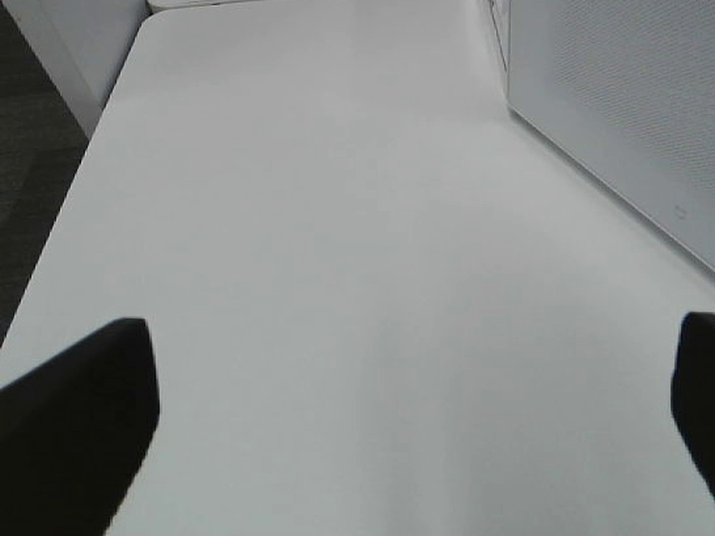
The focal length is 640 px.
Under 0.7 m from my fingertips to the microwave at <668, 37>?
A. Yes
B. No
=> A. Yes
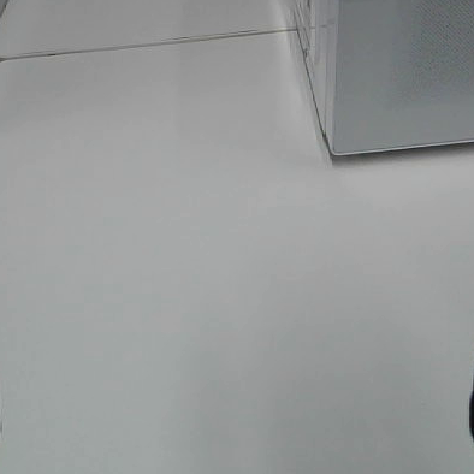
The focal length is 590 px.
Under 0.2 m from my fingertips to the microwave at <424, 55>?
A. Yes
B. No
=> B. No
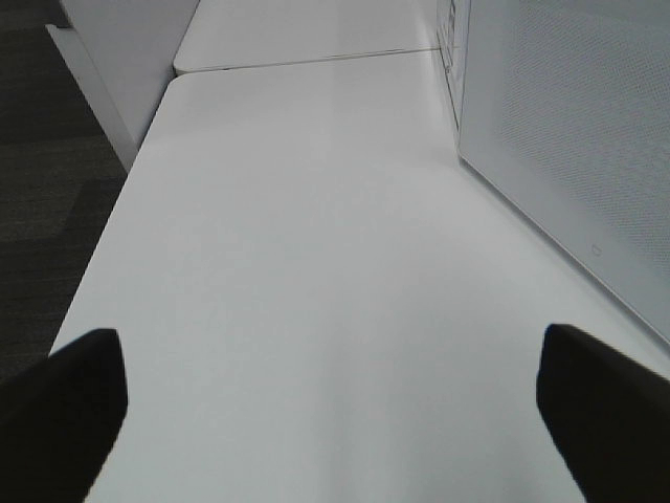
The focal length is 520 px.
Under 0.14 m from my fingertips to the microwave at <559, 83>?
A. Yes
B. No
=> B. No
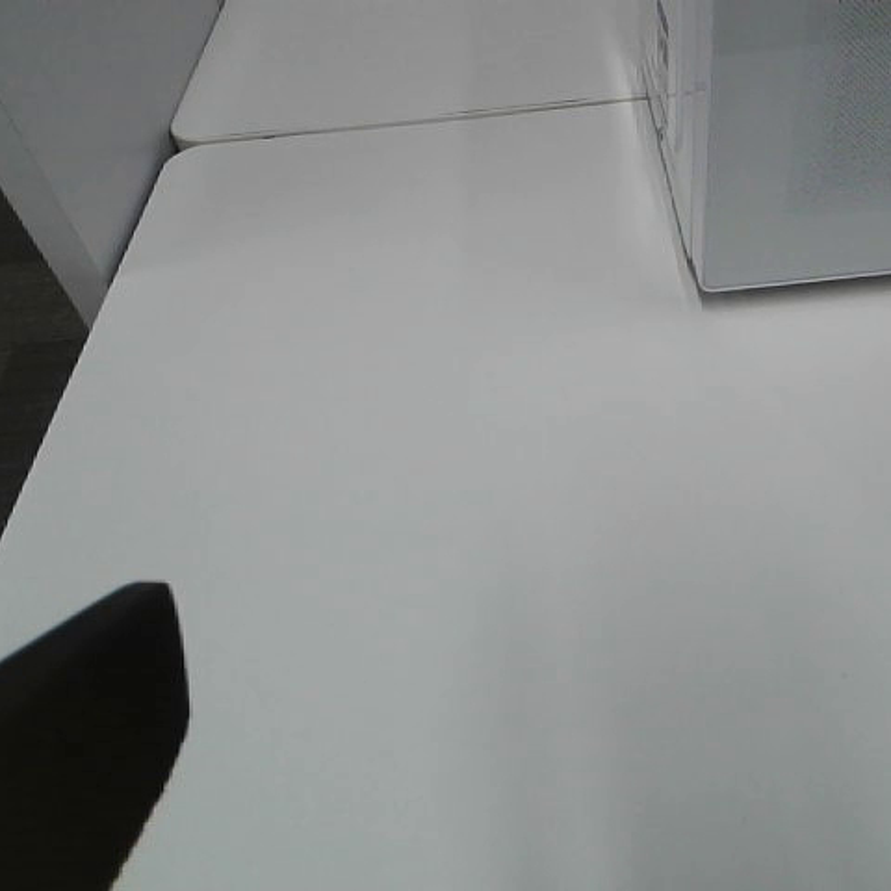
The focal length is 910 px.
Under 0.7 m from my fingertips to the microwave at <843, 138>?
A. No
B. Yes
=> B. Yes
